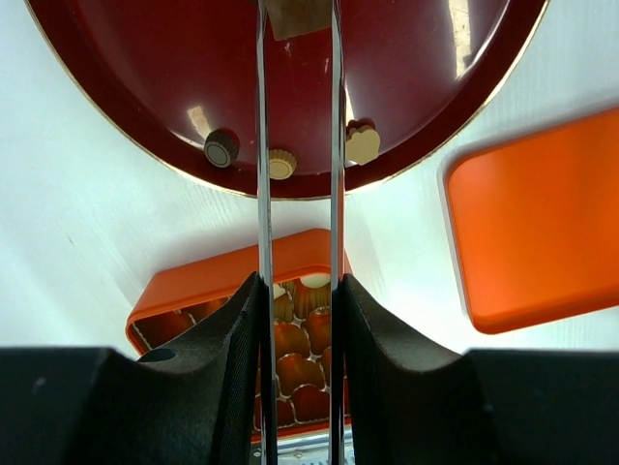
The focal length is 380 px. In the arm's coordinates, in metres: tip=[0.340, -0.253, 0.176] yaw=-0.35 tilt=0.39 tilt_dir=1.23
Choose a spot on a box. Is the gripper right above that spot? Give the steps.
Box: pixel (213, 281)
Spot straight below the gripper: (304, 164)
Error right in the picture: about -0.071 m
Error up in the picture: about -0.085 m
Picture right, in the arm's axes = (cos(yaw), sin(yaw)) = (cos(-0.35), sin(-0.35)) = (0.939, -0.343)
Picture up, in the arm's axes = (-sin(yaw), cos(yaw)) = (0.343, 0.939)
Move = error right * picture right + error up * picture up = -0.071 * (0.939, -0.343) + (-0.085) * (0.343, 0.939) = (-0.096, -0.055) m
Target = tip + move = (0.340, -0.253) + (-0.096, -0.055) = (0.244, -0.308) m
Distance to move = sqrt((-0.096)^2 + (-0.055)^2) = 0.111 m
Lined up (within 0.02 m)? 0.111 >= 0.02, so no
